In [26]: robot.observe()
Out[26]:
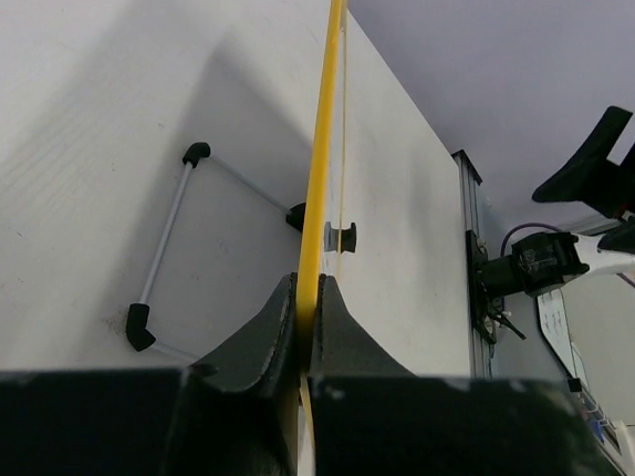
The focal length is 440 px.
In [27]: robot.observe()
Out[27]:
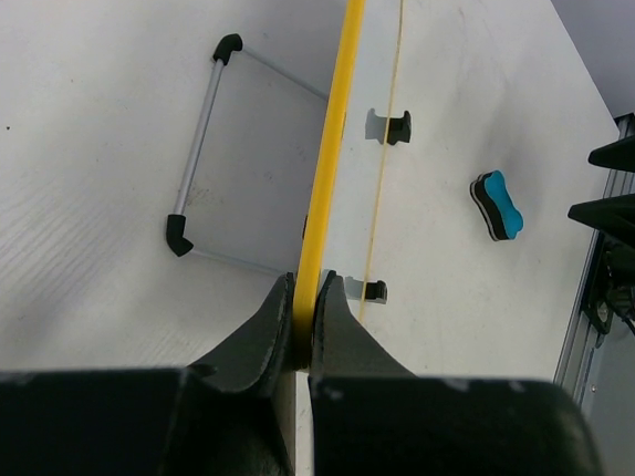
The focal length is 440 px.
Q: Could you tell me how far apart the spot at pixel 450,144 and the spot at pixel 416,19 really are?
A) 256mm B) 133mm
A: B)
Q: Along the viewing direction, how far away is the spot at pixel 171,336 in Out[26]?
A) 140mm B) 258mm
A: B)
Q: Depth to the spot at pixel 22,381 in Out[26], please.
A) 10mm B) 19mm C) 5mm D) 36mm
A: D)
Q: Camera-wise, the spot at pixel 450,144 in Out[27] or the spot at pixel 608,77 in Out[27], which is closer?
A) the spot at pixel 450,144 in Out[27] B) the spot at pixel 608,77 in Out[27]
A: A)
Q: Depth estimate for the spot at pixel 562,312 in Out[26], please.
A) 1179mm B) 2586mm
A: A)
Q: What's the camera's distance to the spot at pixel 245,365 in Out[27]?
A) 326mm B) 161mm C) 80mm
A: C)
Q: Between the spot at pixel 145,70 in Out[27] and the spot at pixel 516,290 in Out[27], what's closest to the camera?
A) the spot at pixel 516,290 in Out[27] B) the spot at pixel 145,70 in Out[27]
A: B)
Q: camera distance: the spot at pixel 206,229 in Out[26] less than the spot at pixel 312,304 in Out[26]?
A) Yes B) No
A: B)
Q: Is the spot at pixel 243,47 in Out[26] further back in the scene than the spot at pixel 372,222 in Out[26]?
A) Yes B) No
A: B)
